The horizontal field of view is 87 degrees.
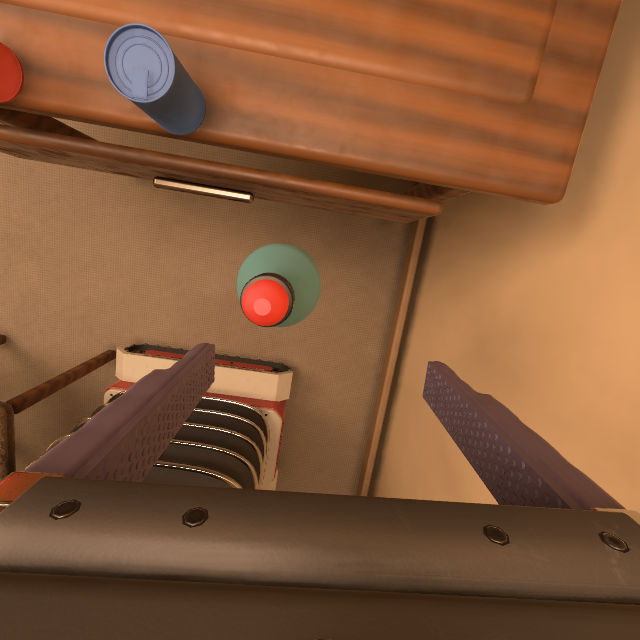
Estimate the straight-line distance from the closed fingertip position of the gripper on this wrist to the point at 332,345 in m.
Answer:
1.094

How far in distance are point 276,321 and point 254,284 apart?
0.026 m

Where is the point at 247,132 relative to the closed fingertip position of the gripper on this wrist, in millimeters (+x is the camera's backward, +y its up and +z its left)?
(-185, 249, 85)

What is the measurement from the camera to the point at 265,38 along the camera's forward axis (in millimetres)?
367

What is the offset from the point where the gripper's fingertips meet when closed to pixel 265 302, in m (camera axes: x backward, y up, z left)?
(0.015, 0.041, 0.032)

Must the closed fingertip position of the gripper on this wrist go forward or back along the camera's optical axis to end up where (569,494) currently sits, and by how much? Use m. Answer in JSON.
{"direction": "back", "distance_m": 0.109}

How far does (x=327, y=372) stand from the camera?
1.319 meters

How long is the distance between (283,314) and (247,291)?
1.00 inches

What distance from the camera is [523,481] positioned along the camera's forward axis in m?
0.111

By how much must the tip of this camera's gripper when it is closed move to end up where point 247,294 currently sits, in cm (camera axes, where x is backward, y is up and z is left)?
(0.8, 4.6, 4.4)

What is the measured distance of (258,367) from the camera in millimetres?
1234

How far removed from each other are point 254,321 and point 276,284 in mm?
26

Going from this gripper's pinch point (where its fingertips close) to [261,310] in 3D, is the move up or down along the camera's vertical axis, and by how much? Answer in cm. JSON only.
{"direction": "up", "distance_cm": 3.7}

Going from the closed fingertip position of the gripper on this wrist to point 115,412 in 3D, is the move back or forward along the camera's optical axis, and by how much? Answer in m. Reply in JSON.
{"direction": "back", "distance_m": 0.090}

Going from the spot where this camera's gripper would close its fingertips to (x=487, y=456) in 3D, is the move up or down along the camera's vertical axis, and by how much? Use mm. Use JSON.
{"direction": "down", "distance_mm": 23}

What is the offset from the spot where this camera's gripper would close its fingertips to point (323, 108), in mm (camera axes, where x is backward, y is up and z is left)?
(-182, 276, -3)

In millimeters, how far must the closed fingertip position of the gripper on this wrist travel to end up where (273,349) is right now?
1105

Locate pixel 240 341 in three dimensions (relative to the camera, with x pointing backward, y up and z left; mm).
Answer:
(-1283, -82, 304)

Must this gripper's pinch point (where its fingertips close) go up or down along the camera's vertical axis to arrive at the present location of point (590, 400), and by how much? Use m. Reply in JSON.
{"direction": "down", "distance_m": 0.076}

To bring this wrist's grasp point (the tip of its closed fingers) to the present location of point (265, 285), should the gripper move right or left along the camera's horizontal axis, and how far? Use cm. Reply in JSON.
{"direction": "left", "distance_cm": 3.3}
